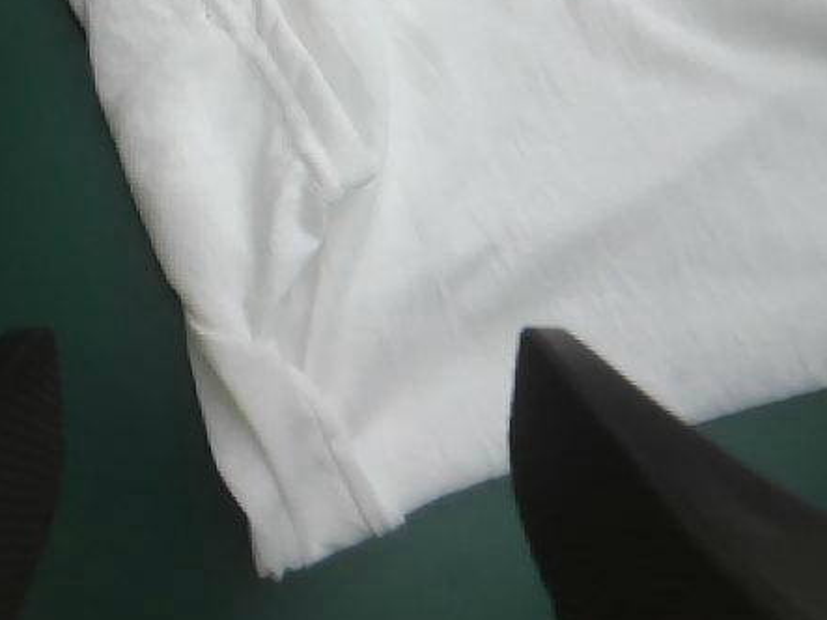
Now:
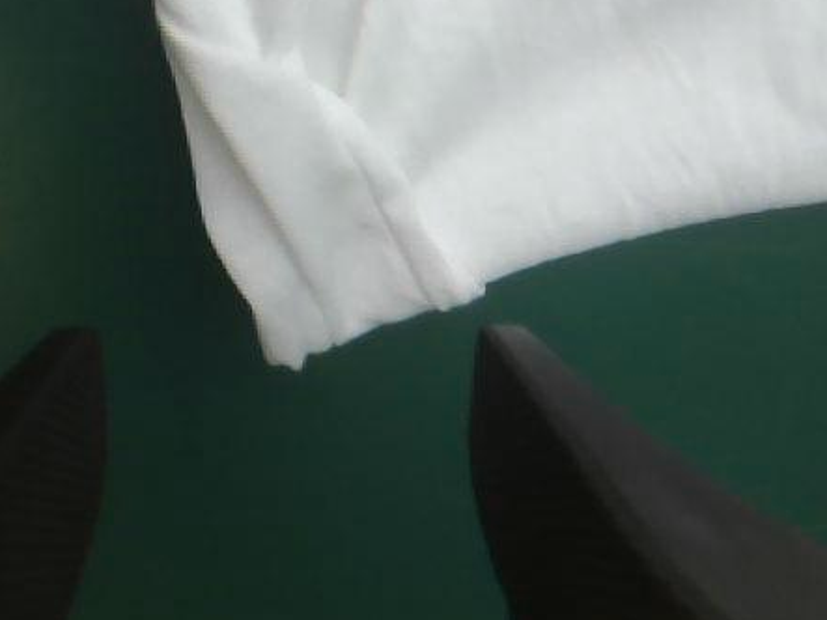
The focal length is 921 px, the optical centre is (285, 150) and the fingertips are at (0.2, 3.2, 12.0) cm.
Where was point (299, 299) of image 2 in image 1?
[280, 515]
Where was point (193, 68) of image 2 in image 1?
[211, 349]
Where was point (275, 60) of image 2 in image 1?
[261, 343]
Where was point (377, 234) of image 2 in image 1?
[329, 470]
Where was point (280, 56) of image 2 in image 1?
[264, 341]
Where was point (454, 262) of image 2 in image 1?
[382, 494]
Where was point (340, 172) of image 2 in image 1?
[303, 418]
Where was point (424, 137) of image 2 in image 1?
[354, 402]
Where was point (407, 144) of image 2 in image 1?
[344, 406]
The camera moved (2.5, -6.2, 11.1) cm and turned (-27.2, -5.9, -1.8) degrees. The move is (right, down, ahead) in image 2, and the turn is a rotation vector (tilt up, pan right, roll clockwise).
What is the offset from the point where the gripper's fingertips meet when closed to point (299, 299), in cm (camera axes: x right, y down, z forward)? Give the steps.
Match in image 1: (280, 515)
Lens distortion: small
With the camera's turn undone = (280, 515) rotated by (27.2, 5.9, 1.8) degrees = (370, 61)
Parallax in y = 61 - 299 = -238 px
Pixels from centre = 61 - 150 = -89 px
Depth = (focal length * move down - pixels from centre * move ahead) / parallax = (921 * (-6.2) - (-89) * 11.1) / (-238) = (-5710.2 - (-987.9)) / (-238) = -4722.3 / (-238) = 19.8 cm
Right of the camera = (x - centre x) * depth / focal length = (299 - 285) * 19.8 / 921 = 0.3 cm
Down from the camera = (y - centre y) * depth / focal length = (299 - 150) * 19.8 / 921 = 3.2 cm
From the fingertips = (right, down, depth) - fingertips = (0.3, 3.2, 19.8) - (0.2, 3.2, 12.0) = (0.1, 0.0, 7.8) cm
Between the fingers? no
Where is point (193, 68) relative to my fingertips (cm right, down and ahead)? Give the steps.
Match in image 1: (211, 349)
Lens distortion: small
With the camera's turn undone = (211, 349) rotated by (27.2, 5.9, 1.8) degrees = (308, -98)
Parallax in y = -98 - 68 = -166 px
Pixels from centre = -98 - 150 = -248 px
Depth = (focal length * move down - pixels from centre * move ahead) / parallax = (921 * (-6.2) - (-248) * 11.1) / (-166) = (-5710.2 - (-2752.8)) / (-166) = -2957.4 / (-166) = 17.8 cm
Right of the camera = (x - centre x) * depth / focal length = (193 - 285) * 17.8 / 921 = -1.8 cm
Down from the camera = (y - centre y) * depth / focal length = (68 - 150) * 17.8 / 921 = -1.6 cm
From the fingertips = (right, down, depth) - fingertips = (-1.8, -1.6, 17.8) - (0.2, 3.2, 12.0) = (-2.0, -4.8, 5.8) cm
Between the fingers? no
